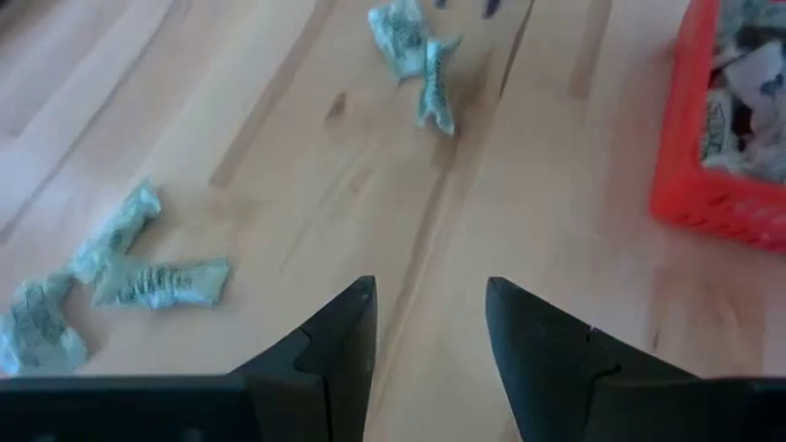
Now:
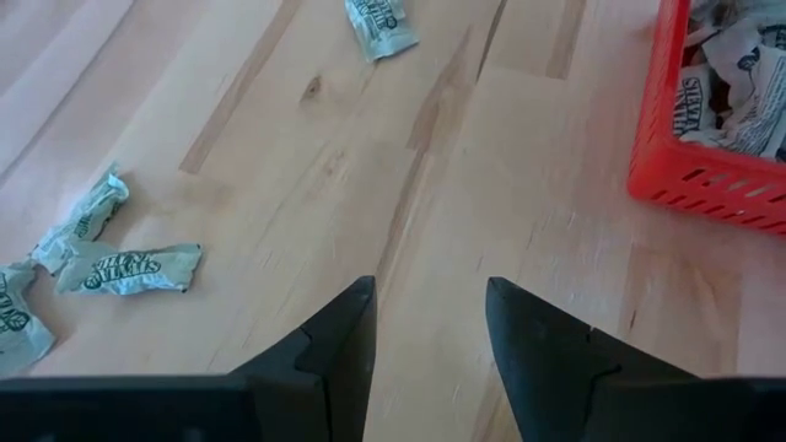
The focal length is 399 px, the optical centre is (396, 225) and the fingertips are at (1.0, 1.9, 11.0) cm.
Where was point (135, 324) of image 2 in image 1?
[166, 337]
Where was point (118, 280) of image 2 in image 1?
[151, 293]
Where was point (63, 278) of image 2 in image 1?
[98, 291]
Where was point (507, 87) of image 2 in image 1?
[529, 107]
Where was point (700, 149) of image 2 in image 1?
[725, 175]
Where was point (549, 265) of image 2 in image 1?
[573, 287]
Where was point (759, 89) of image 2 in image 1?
[783, 115]
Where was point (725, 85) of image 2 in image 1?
[747, 109]
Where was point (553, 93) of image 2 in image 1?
[575, 113]
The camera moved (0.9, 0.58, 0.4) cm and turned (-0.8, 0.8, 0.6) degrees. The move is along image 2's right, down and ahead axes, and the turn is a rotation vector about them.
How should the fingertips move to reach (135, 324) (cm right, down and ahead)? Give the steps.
Match in image 1: (166, 337)
Lens distortion: small
Corrected for the turn = (166, 337) rotated by (0.8, -0.8, -0.6) degrees = (161, 334)
Shift in x = 161 - 135 = 26 px
Pixels from centre = 161 - 396 = -235 px
Depth = (focal length * move right - pixels from centre * move ahead) / shift = (399 * 0.9 - (-235) * 0.4) / 26 = (359.1 - (-94)) / 26 = 453.1 / 26 = 17.4 cm
Right of the camera = (x - centre x) * depth / focal length = (135 - 396) * 17.4 / 399 = -11.4 cm
Down from the camera = (y - centre y) * depth / focal length = (324 - 225) * 17.4 / 399 = 4.3 cm
From the fingertips = (right, down, depth) - fingertips = (-11.4, 4.3, 17.4) - (1.0, 1.9, 11.0) = (-12.4, 2.4, 6.4) cm
Between the fingers? no
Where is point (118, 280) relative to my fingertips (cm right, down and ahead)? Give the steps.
Match in image 1: (151, 293)
Lens distortion: small
Corrected for the turn = (151, 293) rotated by (0.8, -0.8, -0.6) degrees = (145, 290)
Shift in x = 145 - 118 = 27 px
Pixels from centre = 145 - 396 = -251 px
Depth = (focal length * move right - pixels from centre * move ahead) / shift = (399 * 0.9 - (-251) * 0.4) / 27 = (359.1 - (-100.4)) / 27 = 459.5 / 27 = 17.0 cm
Right of the camera ≈ -12.0 cm
Down from the camera ≈ 2.4 cm
From the fingertips = (right, down, depth) - fingertips = (-12.0, 2.4, 17.0) - (1.0, 1.9, 11.0) = (-13.0, 0.5, 6.0) cm
Between the fingers? no
